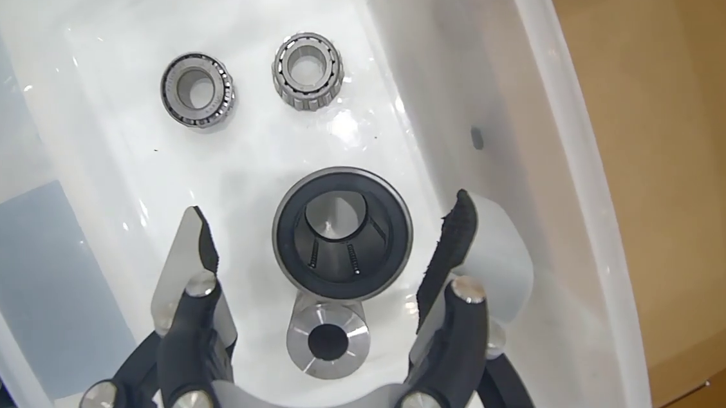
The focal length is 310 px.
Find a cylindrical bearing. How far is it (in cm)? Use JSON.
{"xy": [307, 90], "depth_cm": 15.6}
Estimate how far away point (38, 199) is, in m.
0.186
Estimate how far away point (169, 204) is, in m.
0.182
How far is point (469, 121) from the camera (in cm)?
12.2
